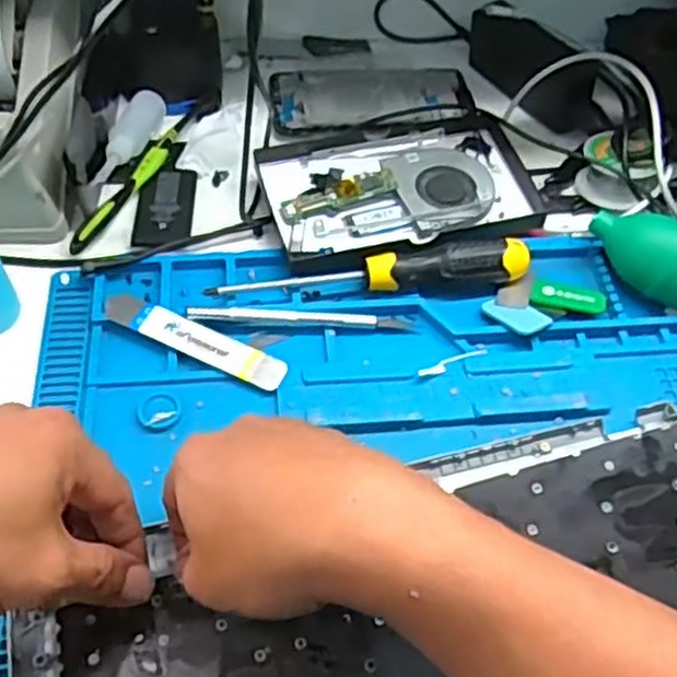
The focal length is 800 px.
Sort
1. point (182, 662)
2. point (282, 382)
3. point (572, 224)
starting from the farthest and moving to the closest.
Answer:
1. point (572, 224)
2. point (282, 382)
3. point (182, 662)

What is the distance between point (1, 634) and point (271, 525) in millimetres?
177

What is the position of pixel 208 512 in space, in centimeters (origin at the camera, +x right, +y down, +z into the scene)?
(-4.9, 6.5, 30.0)

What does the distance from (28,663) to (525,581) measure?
23.3 cm

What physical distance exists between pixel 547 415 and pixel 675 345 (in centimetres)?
10.7

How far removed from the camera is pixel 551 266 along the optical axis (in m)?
0.523

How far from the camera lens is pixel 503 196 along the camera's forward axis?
0.556 metres

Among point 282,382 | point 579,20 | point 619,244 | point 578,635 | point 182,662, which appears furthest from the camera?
point 579,20

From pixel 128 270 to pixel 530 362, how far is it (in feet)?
0.837

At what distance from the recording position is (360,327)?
1.583 ft

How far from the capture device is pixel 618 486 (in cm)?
38.3

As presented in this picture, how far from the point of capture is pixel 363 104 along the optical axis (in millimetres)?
620

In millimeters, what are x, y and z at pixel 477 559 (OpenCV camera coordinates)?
(45, 71, 256)

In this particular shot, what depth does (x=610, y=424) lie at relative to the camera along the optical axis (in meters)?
0.451

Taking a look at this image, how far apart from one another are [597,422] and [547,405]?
29 millimetres

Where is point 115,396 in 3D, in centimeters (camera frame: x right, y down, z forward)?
(-12.5, 3.2, 44.9)

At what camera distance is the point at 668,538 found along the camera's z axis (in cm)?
37.3

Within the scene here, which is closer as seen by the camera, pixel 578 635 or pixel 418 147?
pixel 578 635

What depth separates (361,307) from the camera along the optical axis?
494 millimetres

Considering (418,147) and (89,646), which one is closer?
(89,646)

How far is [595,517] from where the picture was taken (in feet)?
1.238

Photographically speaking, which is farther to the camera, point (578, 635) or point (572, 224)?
point (572, 224)

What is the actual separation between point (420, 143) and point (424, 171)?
0.084 feet
